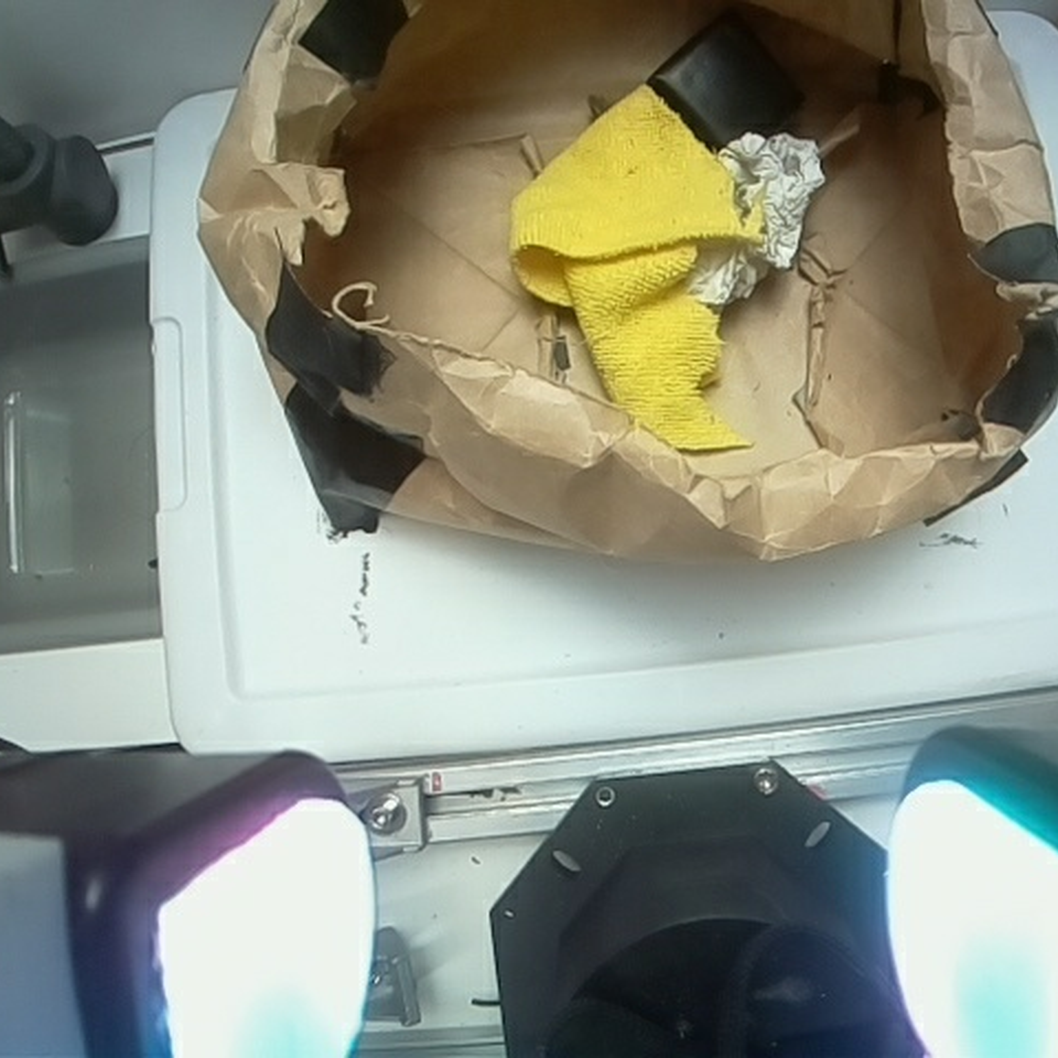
Between the brown paper bag basin and the white lid, which is nearer the lens?

brown paper bag basin

Could you tell me the width of the glossy black box? I need it in mm. No need to be exact.

49

So how far away from us is the yellow cloth in this picture? I need it in mm. No need to be exact.

272

Let me know the depth of the glossy black box. I need it in mm. No need to be exact.

281

